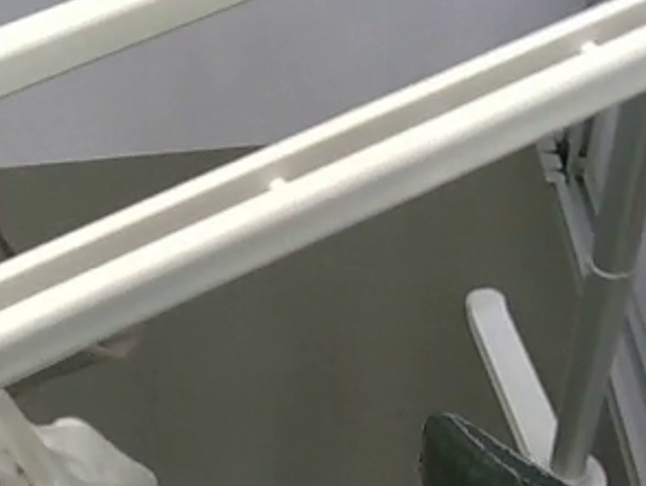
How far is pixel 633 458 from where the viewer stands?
658 millimetres

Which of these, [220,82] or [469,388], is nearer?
[469,388]

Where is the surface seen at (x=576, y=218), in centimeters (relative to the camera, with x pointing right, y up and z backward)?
(24.1, 2.1, -86.3)

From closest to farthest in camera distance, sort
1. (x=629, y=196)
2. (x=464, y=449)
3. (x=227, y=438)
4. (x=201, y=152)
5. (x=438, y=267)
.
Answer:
1. (x=464, y=449)
2. (x=629, y=196)
3. (x=227, y=438)
4. (x=438, y=267)
5. (x=201, y=152)

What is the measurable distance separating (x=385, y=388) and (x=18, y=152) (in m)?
0.523

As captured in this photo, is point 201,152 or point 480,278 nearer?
point 480,278

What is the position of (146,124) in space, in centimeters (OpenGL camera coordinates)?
(-19.6, 13.0, -94.7)

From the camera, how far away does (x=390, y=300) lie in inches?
31.09

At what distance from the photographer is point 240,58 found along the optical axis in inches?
35.18

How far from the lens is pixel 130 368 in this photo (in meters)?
0.752

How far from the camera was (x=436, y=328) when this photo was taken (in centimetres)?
76.2

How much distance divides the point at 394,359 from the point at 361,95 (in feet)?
1.039

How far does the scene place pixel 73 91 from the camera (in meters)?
0.914

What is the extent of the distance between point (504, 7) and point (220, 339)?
41.8 centimetres

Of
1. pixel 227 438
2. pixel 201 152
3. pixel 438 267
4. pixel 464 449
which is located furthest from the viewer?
pixel 201 152

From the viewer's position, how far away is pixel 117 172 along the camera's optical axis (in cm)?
95.3

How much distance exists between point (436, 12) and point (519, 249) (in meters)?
0.243

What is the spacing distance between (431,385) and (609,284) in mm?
279

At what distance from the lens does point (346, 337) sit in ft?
2.501

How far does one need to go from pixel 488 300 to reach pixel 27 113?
0.534 metres

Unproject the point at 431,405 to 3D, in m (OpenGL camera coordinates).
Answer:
(0.087, -0.133, -0.707)

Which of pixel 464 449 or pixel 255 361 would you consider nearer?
pixel 464 449

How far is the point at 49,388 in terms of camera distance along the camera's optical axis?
0.741m
